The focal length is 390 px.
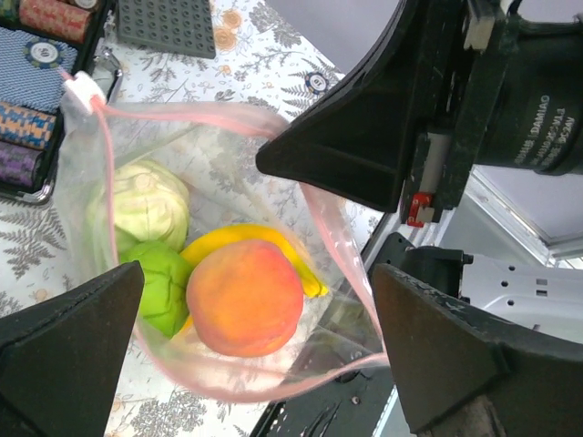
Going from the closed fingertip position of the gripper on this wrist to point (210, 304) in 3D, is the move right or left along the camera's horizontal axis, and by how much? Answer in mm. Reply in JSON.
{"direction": "left", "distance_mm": 34}

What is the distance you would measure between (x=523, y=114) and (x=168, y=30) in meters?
0.481

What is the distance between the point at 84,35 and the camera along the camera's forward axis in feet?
1.445

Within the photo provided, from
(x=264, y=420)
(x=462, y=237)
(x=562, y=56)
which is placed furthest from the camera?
(x=462, y=237)

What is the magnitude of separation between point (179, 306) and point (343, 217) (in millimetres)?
121

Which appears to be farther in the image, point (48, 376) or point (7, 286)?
point (7, 286)

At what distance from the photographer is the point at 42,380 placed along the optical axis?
0.255 ft

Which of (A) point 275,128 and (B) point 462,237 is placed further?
(B) point 462,237

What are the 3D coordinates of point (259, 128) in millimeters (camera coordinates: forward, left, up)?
(201, 17, 46)

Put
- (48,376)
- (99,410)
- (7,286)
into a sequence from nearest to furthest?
1. (48,376)
2. (99,410)
3. (7,286)

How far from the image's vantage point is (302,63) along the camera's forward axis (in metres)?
0.609

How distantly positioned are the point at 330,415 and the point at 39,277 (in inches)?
14.30

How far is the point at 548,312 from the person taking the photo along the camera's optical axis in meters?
0.366

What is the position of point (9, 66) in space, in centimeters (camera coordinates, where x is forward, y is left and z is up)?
(40.2, 30.7, 16.6)

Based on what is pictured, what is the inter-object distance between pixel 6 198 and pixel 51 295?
10.8cm

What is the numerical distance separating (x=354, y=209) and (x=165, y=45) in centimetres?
34.1

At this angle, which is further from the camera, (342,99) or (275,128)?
(275,128)

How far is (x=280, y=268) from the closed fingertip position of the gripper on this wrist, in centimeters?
9.3

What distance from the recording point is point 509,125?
0.155 meters

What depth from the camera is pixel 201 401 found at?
0.417m

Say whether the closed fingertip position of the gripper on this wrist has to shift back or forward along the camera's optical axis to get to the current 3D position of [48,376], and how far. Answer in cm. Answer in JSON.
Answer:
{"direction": "back", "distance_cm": 6.8}

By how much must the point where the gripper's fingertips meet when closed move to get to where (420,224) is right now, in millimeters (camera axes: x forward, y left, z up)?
(36, -73, 18)

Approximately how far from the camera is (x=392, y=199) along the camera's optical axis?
0.638 ft

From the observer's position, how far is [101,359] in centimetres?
10.7

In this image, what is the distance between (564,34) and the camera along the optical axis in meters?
0.150

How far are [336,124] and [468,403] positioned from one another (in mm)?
132

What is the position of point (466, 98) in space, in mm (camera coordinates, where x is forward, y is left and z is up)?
(142, -61, 42)
